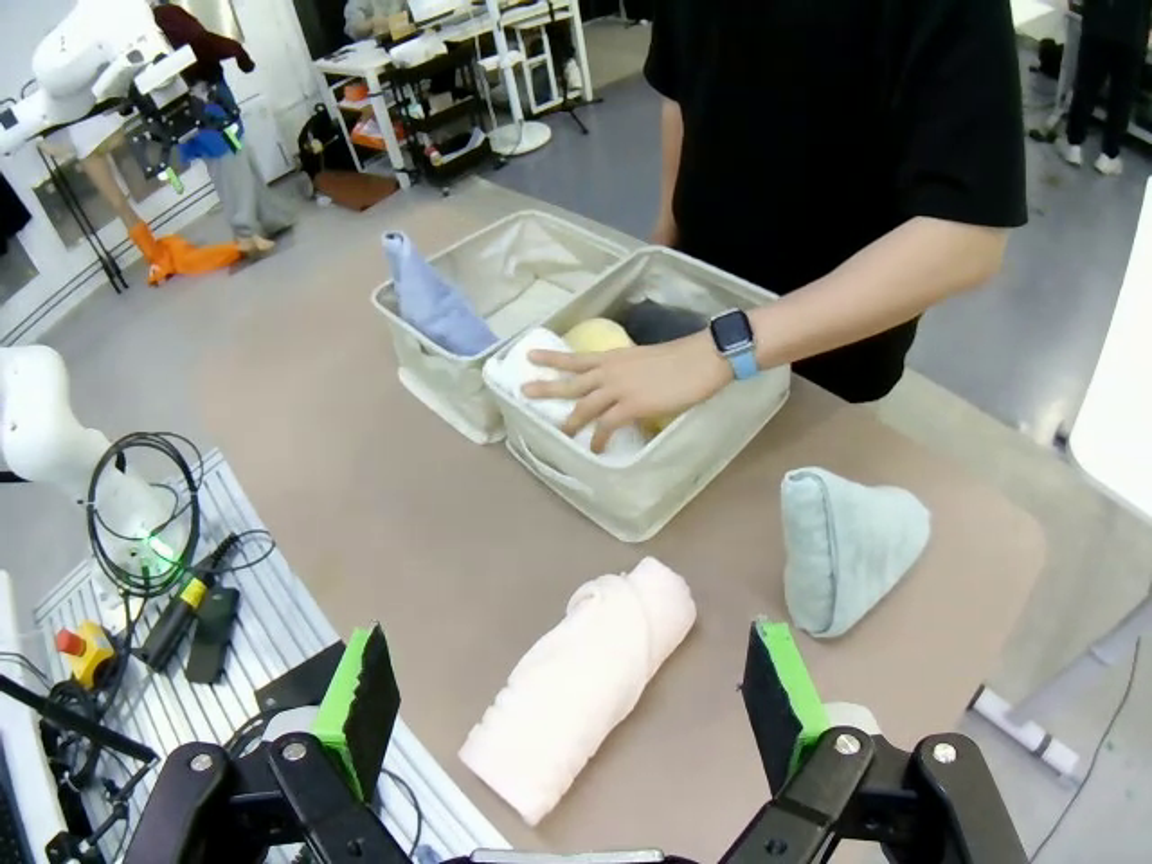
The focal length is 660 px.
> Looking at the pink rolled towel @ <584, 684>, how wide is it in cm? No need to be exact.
10 cm.
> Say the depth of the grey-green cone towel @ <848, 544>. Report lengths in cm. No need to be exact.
48 cm.
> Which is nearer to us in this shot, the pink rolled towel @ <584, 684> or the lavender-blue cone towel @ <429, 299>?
The pink rolled towel.
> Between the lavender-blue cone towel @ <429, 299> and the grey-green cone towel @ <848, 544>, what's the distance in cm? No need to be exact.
55 cm.
